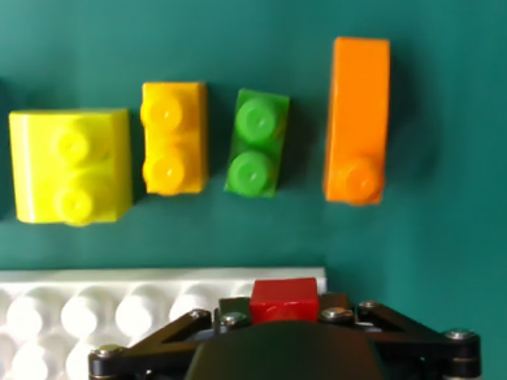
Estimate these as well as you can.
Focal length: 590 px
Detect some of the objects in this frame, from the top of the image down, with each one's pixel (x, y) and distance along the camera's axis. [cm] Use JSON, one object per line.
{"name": "yellow toy block", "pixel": [173, 116], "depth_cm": 31.3}
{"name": "orange toy block", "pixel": [358, 120], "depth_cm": 33.5}
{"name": "green toy block", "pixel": [258, 141], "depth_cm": 33.6}
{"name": "yellow toy block", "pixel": [73, 168], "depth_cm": 32.6}

